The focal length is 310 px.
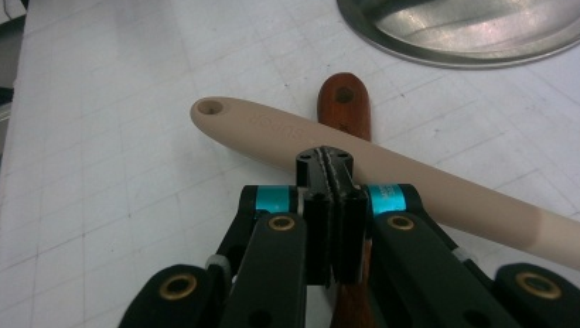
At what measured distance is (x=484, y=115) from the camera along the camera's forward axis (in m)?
0.135

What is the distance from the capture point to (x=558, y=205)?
0.112 metres

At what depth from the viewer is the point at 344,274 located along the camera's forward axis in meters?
0.076

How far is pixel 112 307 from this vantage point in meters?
0.125

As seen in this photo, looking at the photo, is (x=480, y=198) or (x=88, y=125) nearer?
(x=480, y=198)

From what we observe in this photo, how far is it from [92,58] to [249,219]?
0.207 metres

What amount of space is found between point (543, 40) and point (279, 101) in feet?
0.426

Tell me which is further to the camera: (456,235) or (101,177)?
(101,177)

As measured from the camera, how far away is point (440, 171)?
0.089m

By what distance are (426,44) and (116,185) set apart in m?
0.175

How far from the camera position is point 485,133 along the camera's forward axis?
0.131 m

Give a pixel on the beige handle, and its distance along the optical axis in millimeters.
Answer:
(273, 132), 100 millimeters

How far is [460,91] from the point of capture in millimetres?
143

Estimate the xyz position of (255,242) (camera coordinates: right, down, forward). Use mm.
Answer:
(-7, 16, 62)

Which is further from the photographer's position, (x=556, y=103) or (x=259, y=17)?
(x=259, y=17)

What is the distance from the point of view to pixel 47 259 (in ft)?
0.468

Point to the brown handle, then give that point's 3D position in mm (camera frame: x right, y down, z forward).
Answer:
(344, 105), at (24, -26, 135)

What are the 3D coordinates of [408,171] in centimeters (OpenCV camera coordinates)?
(3.4, 0.2, 8.9)
